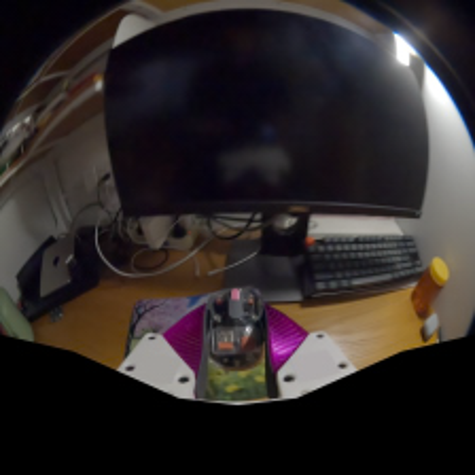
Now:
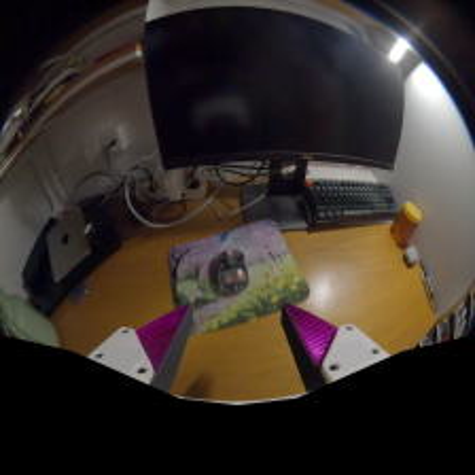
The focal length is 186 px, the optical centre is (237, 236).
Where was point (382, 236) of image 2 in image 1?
[401, 306]
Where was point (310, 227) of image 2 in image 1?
[306, 300]
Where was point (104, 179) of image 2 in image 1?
[102, 211]
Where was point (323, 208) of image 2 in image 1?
[324, 277]
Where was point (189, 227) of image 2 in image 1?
[163, 282]
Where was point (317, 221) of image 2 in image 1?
[313, 294]
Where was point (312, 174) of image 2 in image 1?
[318, 229]
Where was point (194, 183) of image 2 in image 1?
[178, 232]
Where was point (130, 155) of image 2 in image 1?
hidden
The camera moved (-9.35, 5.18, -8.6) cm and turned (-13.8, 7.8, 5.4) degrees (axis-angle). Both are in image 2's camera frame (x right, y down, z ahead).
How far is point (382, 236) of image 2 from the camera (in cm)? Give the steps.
Match in image 1: (401, 306)
Lens distortion: too large to triangulate
Estimated depth ~ 42.2 cm
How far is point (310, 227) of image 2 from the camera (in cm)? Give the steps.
Match in image 1: (306, 300)
Lens distortion: too large to triangulate
Estimated depth ~ 45.0 cm
